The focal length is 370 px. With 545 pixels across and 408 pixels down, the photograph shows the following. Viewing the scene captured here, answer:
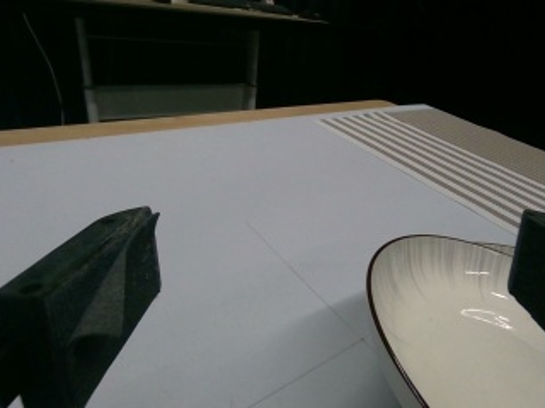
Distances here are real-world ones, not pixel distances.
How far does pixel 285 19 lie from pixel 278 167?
3.953ft

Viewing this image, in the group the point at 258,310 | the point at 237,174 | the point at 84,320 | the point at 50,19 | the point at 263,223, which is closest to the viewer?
the point at 84,320

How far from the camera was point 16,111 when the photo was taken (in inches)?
58.20

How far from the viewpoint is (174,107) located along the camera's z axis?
1.704 meters

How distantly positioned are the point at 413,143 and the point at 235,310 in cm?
38.6

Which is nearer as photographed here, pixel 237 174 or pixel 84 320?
pixel 84 320

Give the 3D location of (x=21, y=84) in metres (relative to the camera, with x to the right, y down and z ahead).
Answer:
(-0.939, -0.451, 1.447)

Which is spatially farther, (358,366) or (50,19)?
(50,19)

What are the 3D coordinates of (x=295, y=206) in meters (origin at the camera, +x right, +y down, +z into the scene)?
(0.021, 0.002, 0.336)

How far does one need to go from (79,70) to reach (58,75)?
7.5cm

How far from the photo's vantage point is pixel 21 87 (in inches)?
57.12

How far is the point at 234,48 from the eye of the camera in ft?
5.567

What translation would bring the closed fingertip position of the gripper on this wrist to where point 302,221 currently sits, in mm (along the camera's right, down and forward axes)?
(8, 8, 202)

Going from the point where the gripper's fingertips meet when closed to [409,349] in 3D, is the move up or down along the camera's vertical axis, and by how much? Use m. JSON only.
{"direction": "down", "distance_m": 0.068}

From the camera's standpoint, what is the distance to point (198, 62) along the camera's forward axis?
5.450 ft

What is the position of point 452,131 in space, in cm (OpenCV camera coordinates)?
(28.7, -11.6, 57.0)

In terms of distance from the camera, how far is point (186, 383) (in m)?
0.182

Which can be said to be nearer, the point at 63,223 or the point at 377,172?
the point at 63,223

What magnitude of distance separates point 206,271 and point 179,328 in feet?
0.163

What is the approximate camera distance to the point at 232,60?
5.626 ft

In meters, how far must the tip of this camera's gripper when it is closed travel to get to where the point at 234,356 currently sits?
0.119

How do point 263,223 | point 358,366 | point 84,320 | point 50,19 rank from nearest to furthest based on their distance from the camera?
1. point 84,320
2. point 358,366
3. point 263,223
4. point 50,19

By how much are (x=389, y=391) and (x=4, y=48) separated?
1699mm

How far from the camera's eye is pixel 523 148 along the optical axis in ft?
1.776

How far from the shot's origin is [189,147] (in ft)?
1.390

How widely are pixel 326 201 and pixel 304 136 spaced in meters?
0.163

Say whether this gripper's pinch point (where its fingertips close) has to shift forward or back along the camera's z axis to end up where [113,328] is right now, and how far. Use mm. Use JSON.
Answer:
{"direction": "back", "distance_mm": 39}
